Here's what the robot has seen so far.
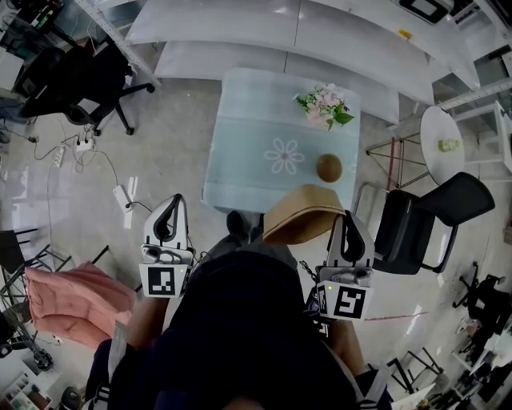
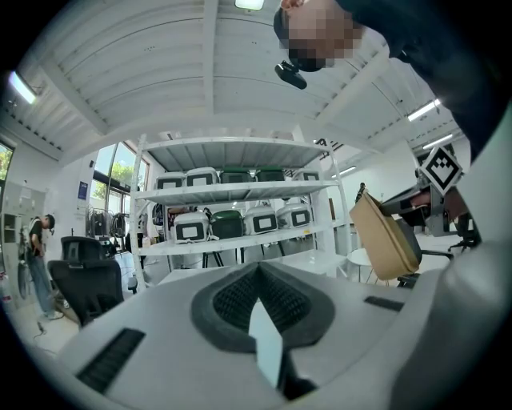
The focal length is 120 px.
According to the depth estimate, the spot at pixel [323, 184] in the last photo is 108.0 cm from the camera.
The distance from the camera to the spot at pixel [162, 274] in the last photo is 207.2 cm.
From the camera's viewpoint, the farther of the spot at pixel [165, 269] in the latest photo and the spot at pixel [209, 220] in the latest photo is the spot at pixel [165, 269] in the latest photo.
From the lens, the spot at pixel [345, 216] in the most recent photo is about 111.3 cm away.
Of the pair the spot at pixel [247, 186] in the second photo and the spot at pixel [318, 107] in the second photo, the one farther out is the spot at pixel [318, 107] in the second photo.
